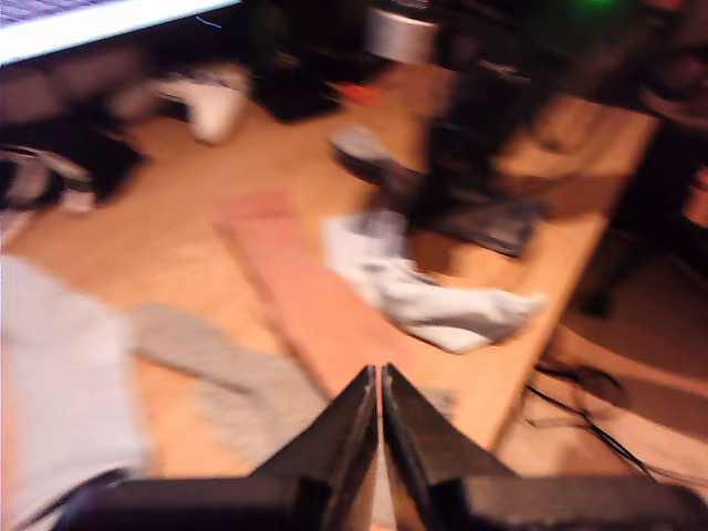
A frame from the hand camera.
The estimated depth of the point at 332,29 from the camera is 70.4 cm.
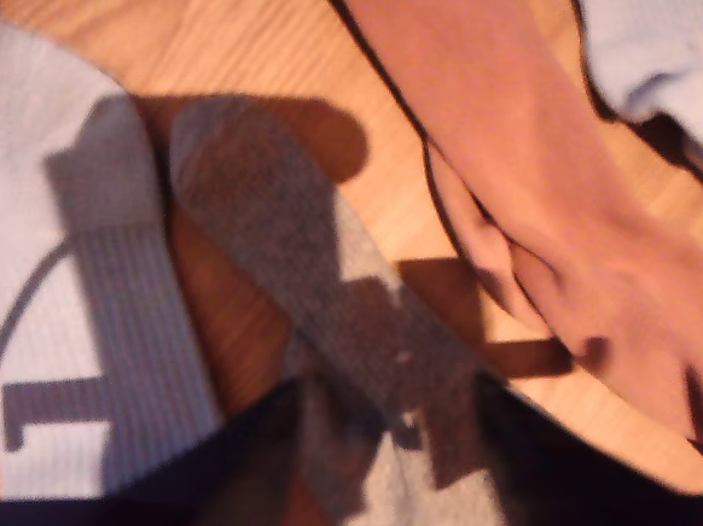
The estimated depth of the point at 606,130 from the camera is 19.7 cm.
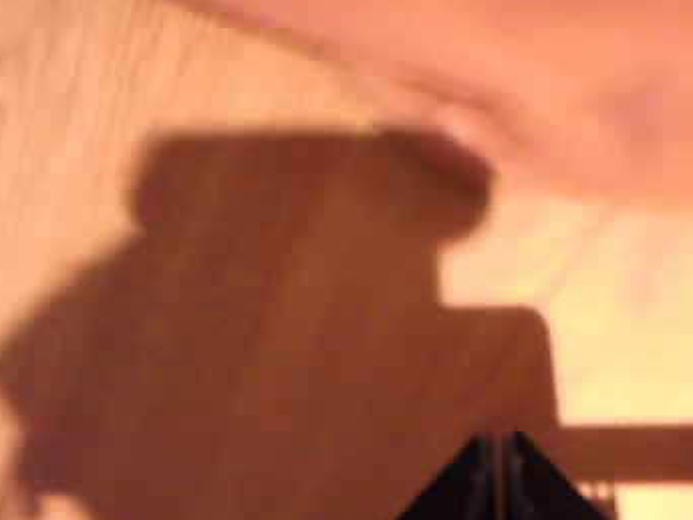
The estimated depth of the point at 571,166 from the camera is 23.1 cm.
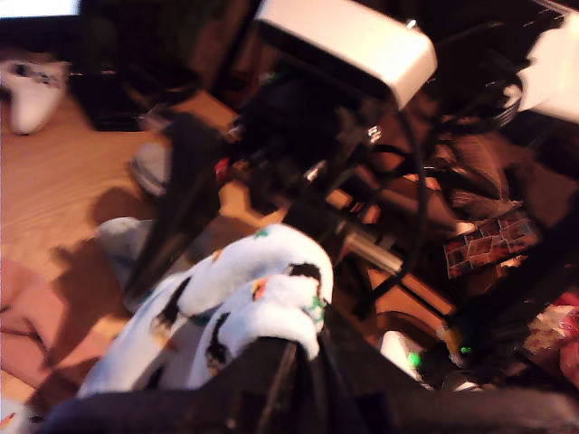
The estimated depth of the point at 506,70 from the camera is 22.7 cm.
